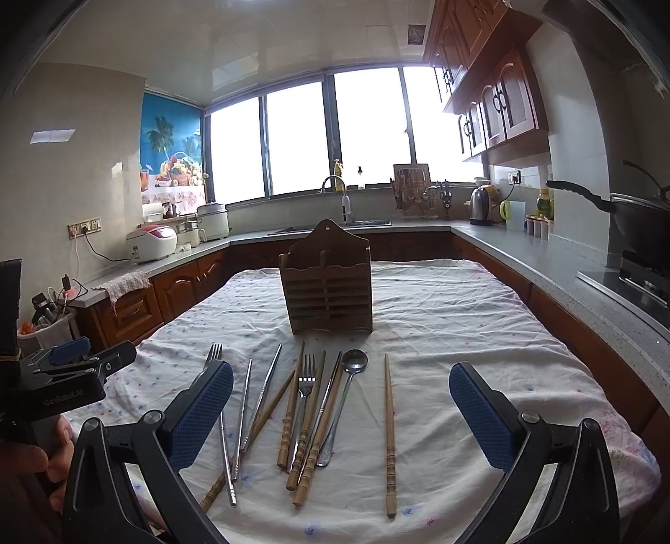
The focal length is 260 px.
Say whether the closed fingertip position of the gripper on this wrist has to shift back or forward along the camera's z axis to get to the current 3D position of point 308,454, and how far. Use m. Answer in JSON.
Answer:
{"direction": "forward", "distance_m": 0.071}

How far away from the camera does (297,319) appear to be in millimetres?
439

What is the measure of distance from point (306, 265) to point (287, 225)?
182.7 cm

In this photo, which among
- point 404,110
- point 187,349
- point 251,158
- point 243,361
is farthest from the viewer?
point 251,158

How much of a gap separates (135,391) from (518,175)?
203.5 cm

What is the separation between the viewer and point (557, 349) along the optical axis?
0.894ft

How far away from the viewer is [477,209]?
53.12 inches

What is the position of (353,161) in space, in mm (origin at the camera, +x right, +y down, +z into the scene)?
(112, -1071, 2016)

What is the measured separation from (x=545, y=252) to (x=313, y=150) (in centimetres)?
200.4

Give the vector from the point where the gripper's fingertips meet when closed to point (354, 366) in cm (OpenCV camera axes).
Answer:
(1.8, 6.7, 19.6)

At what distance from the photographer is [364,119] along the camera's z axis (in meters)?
1.884

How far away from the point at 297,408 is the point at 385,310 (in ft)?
0.941

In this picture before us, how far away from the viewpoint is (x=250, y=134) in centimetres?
207.6

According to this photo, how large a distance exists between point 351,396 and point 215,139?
280.6 centimetres

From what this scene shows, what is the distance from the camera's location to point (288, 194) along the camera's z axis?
2.132 metres

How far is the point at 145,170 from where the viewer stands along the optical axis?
1.446 metres

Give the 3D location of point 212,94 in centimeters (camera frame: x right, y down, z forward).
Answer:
(-128.5, -192.5, 180.4)

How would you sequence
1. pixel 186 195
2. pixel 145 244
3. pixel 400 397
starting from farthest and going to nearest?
pixel 186 195
pixel 145 244
pixel 400 397

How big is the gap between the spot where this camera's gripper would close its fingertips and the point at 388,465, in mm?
137

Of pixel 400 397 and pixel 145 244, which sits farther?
pixel 145 244

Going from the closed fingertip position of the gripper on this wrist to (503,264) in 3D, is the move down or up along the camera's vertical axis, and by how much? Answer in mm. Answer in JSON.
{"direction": "up", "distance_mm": 106}

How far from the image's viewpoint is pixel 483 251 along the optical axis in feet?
2.804

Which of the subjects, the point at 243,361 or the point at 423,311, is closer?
the point at 243,361

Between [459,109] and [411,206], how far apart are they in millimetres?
908

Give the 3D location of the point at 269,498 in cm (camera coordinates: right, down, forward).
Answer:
(-5.9, 17.7, 15.6)

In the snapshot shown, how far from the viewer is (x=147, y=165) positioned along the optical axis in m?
1.452

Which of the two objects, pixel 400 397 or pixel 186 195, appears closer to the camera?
pixel 400 397
